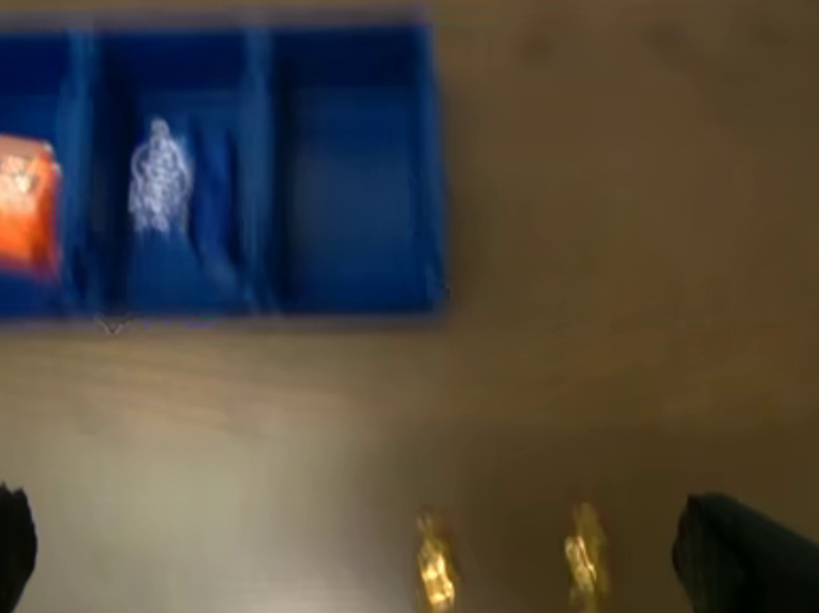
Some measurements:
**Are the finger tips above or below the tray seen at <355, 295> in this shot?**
below

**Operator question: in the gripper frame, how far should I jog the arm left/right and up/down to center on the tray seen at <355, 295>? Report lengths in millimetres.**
left by 10 and down by 138

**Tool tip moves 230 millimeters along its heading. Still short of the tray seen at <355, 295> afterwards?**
yes

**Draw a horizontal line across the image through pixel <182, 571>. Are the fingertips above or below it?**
above

